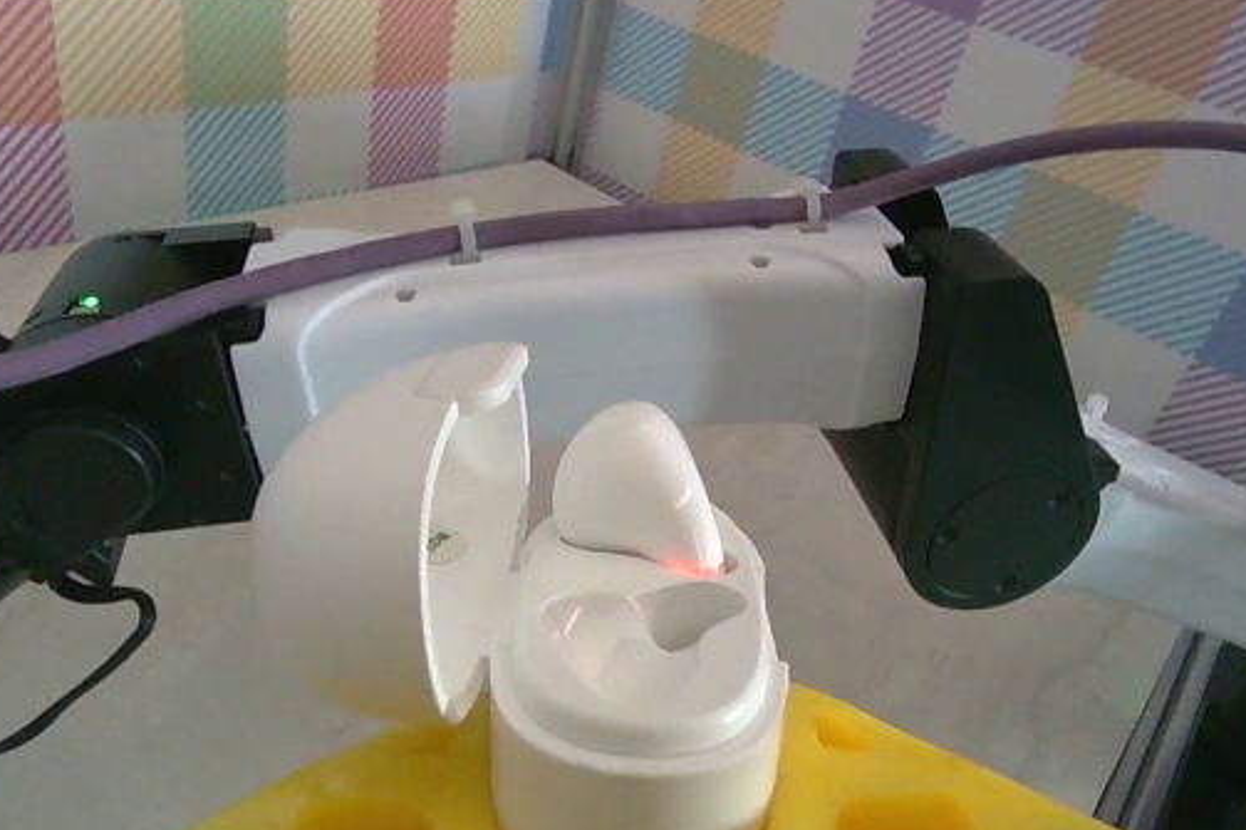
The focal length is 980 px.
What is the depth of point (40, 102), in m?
0.643
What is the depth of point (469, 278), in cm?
25.3
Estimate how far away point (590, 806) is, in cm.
6.0
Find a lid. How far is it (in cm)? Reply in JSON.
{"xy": [392, 511], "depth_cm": 6.6}
